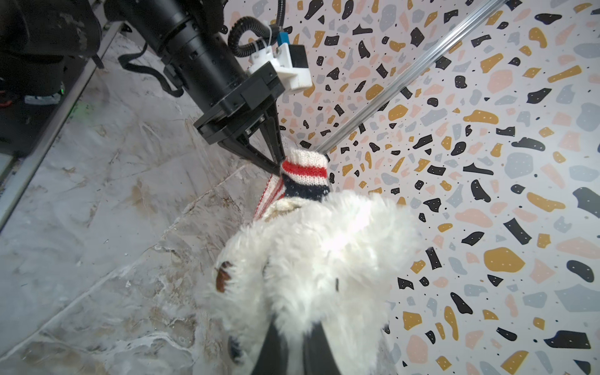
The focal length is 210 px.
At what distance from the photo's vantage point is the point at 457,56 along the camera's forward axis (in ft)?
2.20

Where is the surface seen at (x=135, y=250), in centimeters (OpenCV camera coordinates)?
(-20.7, 7.9, 27.4)

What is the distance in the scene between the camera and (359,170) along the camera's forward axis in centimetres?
81.1

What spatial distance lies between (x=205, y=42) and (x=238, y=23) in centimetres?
3.9

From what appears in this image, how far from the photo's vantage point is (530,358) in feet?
1.39

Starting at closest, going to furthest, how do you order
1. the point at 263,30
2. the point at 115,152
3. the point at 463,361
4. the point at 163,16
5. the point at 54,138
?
the point at 163,16, the point at 263,30, the point at 54,138, the point at 115,152, the point at 463,361

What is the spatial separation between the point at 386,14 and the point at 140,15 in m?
0.68

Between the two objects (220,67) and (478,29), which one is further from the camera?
(478,29)

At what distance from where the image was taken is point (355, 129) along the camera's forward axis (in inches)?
34.39

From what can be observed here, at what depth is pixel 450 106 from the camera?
2.126ft

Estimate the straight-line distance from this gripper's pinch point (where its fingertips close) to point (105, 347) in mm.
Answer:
250

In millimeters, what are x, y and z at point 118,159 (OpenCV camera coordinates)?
(-265, -37, 317)

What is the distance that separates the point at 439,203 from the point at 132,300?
0.71 m

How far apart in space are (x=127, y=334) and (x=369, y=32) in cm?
81.8

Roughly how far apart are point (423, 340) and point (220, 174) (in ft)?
2.10

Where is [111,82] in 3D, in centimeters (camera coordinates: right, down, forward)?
(-32.5, -17.0, 37.4)

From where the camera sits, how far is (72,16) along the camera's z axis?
0.709 ft

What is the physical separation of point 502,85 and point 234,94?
75.5cm

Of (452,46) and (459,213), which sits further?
(452,46)

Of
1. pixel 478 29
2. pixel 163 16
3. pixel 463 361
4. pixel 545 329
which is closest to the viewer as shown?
pixel 163 16

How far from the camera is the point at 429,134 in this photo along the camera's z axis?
671 millimetres

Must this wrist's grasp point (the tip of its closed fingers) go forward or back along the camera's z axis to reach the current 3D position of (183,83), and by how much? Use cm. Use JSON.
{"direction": "forward", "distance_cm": 9.6}

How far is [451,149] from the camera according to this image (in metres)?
0.62

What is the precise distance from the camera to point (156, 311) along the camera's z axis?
0.26 metres

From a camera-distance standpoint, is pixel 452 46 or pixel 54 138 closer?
pixel 54 138

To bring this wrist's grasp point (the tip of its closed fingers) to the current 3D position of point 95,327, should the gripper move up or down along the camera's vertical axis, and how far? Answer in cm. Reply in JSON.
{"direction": "down", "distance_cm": 8.6}

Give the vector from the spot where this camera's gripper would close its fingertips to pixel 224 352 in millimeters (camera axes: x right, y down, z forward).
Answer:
(-95, 162, 192)
